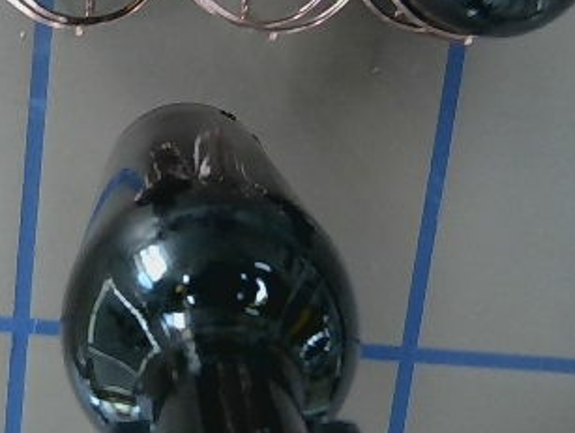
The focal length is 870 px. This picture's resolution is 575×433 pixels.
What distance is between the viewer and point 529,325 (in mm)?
561

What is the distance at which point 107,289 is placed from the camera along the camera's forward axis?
19.0 cm

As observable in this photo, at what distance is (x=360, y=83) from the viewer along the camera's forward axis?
50.6 centimetres

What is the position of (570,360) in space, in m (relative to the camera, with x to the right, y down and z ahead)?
(0.173, 0.088, 0.572)

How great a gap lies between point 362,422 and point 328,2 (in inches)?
10.24

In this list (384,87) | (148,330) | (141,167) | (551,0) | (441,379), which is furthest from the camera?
(441,379)

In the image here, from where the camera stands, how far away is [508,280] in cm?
55.2

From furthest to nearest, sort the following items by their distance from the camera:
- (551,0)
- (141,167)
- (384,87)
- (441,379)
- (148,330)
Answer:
(441,379)
(384,87)
(551,0)
(141,167)
(148,330)

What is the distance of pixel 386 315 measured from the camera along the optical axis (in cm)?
54.6

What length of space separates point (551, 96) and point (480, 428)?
21.1 cm

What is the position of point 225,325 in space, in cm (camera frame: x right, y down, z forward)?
(-1.3, 2.2, 17.8)

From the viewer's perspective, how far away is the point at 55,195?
0.496 metres

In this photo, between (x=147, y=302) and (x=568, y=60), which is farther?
(x=568, y=60)

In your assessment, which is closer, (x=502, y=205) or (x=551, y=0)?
(x=551, y=0)

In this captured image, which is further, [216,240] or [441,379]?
[441,379]

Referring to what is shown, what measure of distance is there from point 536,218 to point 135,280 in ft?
1.311

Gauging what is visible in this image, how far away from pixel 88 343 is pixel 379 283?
36.3cm

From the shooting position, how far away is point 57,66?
476 millimetres

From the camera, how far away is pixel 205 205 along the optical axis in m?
0.197

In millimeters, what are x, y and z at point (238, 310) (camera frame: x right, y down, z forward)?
(-10, 19, 181)

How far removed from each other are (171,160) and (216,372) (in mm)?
93

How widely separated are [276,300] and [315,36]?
0.331 metres

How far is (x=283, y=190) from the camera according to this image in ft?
0.713
